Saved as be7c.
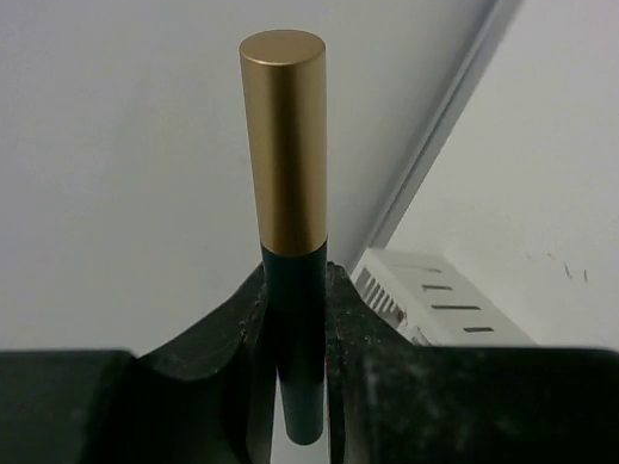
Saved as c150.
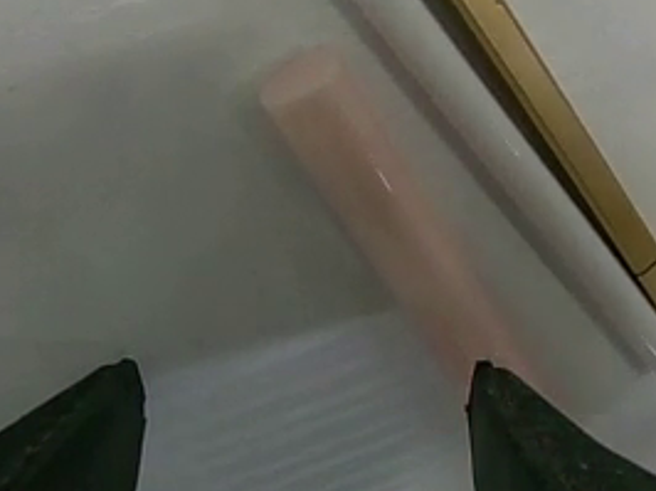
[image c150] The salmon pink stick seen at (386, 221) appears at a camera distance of 15.6 centimeters.
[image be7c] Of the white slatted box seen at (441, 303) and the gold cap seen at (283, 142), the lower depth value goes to the gold cap.
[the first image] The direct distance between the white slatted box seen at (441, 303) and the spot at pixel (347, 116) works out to 26.6 centimeters.
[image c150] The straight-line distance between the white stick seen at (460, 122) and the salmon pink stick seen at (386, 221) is 2.0 centimeters.
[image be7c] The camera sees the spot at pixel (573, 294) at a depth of 43.7 centimeters.
